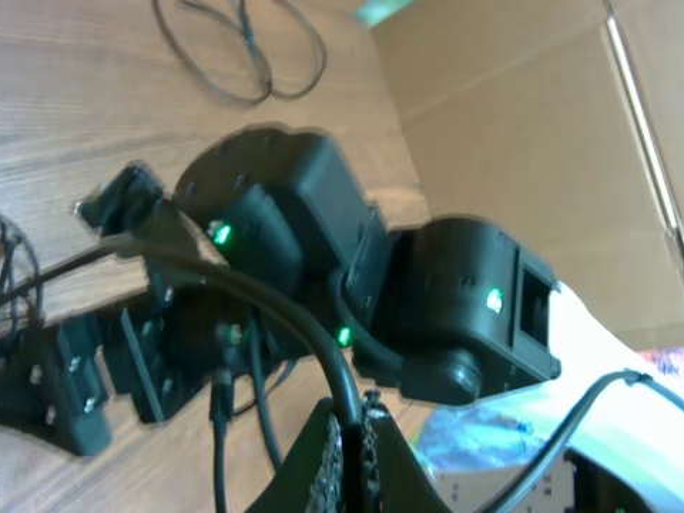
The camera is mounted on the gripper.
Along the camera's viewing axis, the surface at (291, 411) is 60.0 cm out.
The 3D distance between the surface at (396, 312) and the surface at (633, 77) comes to 80.9 cm.
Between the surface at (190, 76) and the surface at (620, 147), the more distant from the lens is the surface at (620, 147).
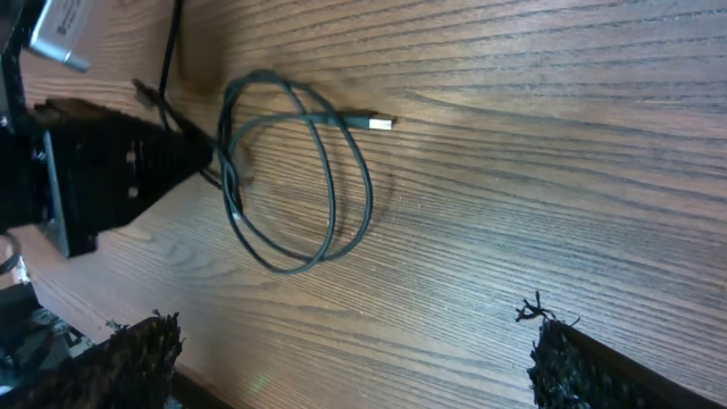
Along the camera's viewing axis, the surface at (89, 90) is 37.3 cm out.
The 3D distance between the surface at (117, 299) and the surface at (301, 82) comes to 45.5 cm.
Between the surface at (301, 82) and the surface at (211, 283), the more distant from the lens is the surface at (211, 283).
